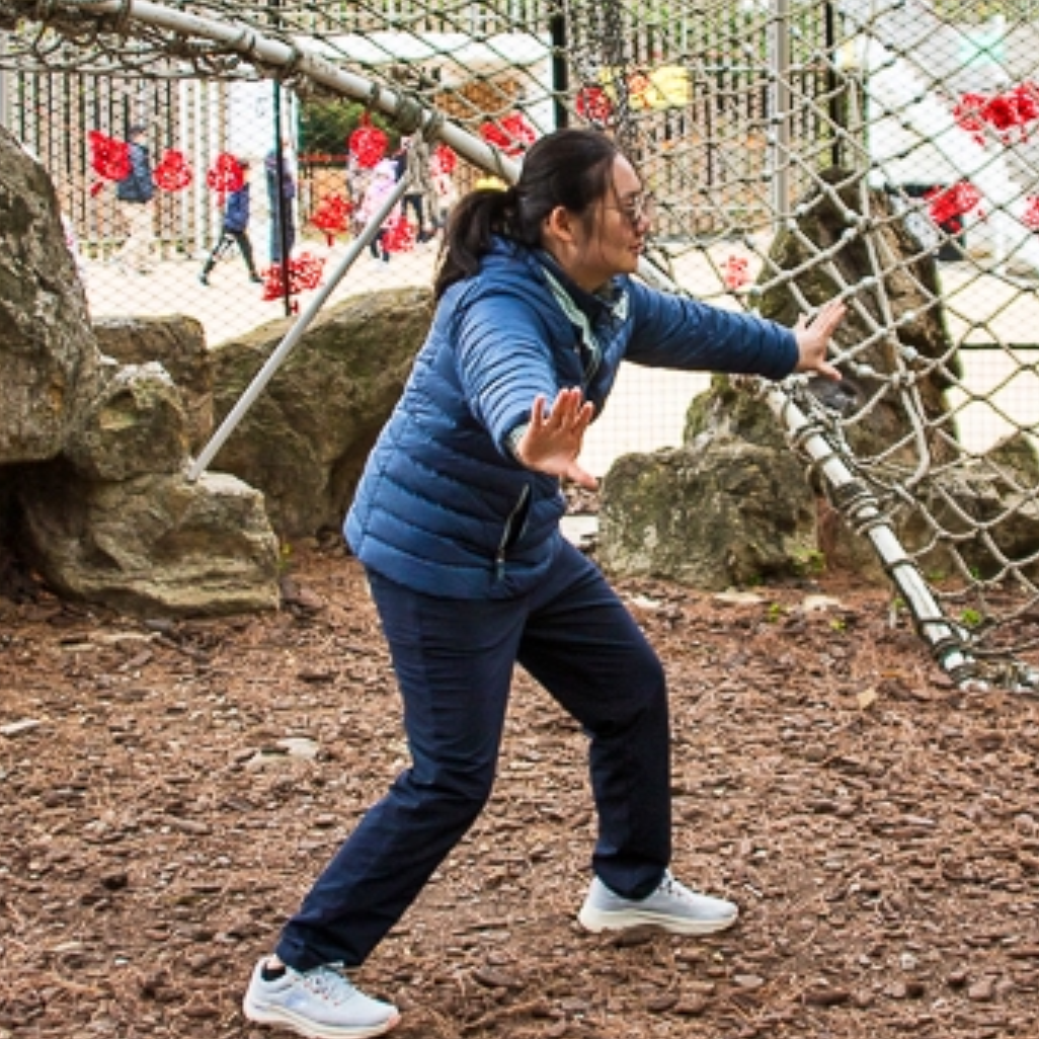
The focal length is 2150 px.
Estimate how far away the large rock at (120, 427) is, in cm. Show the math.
Opposite edges: (64, 451), (190, 451)
True span: about 29.8 cm
Span in pixels = 190 - 64 = 126 px
Depth = focal length * true span / span in pixels = 2150 * 29.8 / 126 = 508.5 cm
